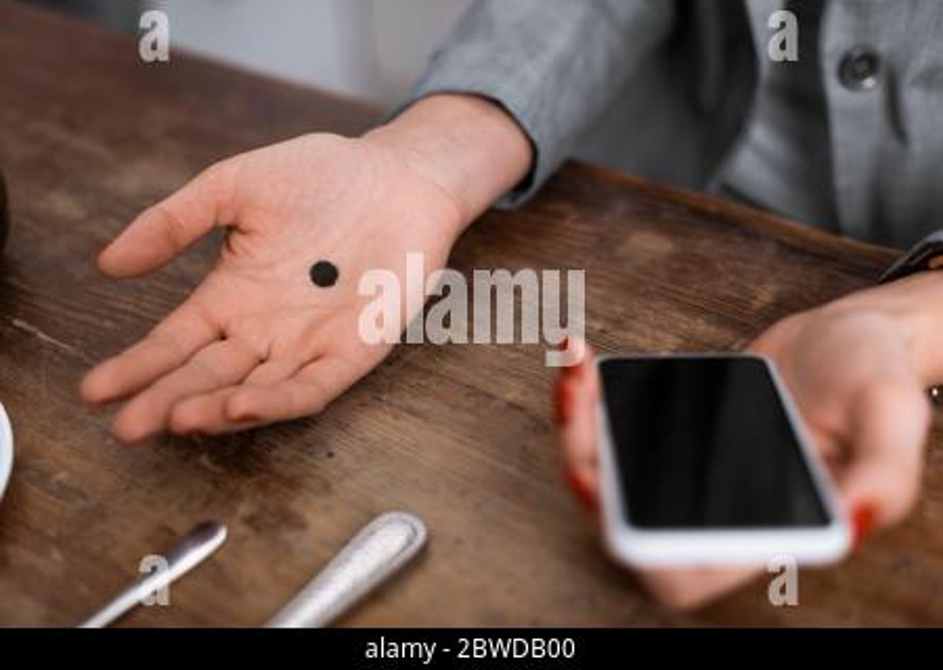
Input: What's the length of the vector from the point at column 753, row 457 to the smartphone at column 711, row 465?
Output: ~1.5 cm
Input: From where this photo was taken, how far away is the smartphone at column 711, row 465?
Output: ~44.8 cm
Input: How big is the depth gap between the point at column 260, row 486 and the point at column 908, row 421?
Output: ~6.9 cm
